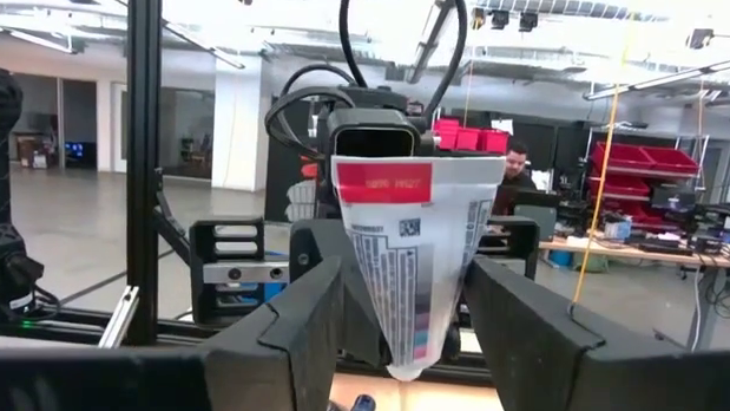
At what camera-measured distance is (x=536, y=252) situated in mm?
212

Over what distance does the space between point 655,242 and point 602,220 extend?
12.37 inches

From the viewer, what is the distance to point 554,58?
4.469 metres

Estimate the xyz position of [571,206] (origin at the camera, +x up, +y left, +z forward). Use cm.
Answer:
(-0.4, -121.8, 223.8)

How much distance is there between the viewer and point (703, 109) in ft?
15.205

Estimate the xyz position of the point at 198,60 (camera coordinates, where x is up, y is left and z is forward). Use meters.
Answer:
(1.907, 2.198, 5.007)

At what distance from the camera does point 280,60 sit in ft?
16.846

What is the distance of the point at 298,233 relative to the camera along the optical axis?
0.594 feet

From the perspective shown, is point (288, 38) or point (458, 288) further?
point (288, 38)

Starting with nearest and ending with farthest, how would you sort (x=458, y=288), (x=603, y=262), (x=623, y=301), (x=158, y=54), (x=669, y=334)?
(x=458, y=288) < (x=158, y=54) < (x=669, y=334) < (x=623, y=301) < (x=603, y=262)

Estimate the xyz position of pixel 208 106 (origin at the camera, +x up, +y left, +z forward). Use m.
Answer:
(1.318, 2.103, 5.089)

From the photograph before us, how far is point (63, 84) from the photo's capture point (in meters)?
4.917

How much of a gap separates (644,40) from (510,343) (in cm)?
536.9

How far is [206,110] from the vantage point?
16.701 ft

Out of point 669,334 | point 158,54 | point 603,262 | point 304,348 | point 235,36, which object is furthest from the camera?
point 235,36

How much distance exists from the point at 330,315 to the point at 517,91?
5.181 meters

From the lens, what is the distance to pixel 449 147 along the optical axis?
2144 mm

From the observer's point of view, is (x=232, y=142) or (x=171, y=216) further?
(x=232, y=142)

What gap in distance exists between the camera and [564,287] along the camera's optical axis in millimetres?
3622

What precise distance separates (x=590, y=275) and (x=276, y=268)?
464.3cm

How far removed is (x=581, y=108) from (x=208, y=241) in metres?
5.457

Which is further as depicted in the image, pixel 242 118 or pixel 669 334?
pixel 242 118

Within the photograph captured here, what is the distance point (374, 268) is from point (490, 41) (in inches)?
185.73
